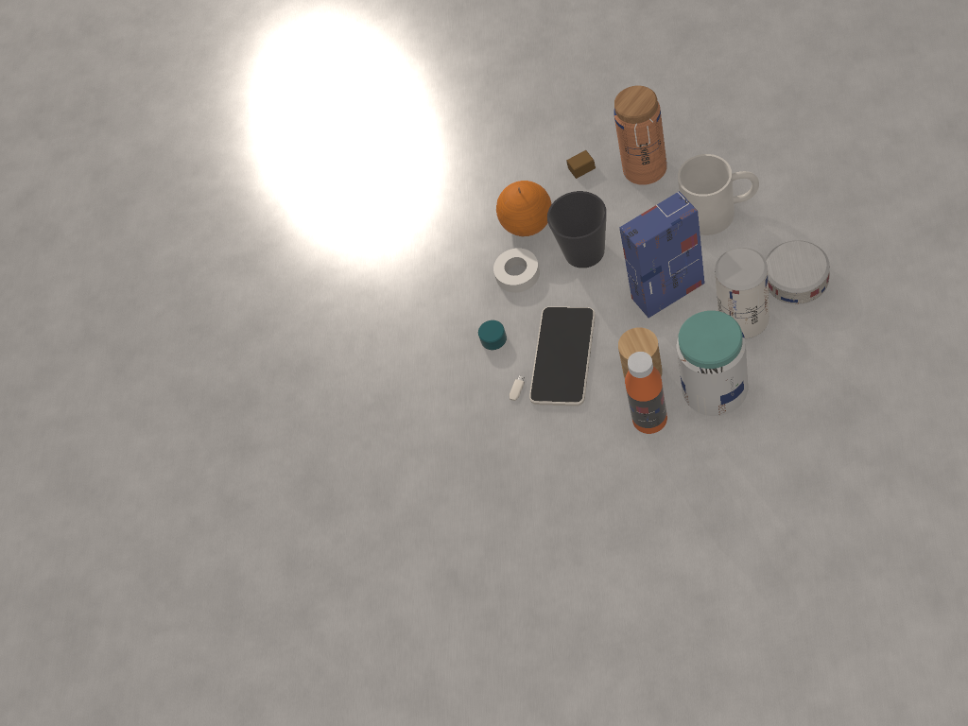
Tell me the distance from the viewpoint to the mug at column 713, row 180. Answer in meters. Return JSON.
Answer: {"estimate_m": 2.00}
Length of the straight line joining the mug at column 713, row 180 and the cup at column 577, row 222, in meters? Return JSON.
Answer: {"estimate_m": 0.20}
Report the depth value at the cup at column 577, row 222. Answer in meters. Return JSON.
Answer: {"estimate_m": 2.01}
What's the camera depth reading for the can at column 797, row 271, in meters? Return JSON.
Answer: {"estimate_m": 1.90}
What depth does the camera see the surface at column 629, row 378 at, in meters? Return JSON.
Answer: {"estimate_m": 1.77}
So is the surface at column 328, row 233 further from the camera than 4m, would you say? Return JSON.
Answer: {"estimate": false}
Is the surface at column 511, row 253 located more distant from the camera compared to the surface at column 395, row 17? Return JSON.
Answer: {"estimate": false}
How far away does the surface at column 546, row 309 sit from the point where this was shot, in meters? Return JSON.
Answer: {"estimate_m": 1.97}
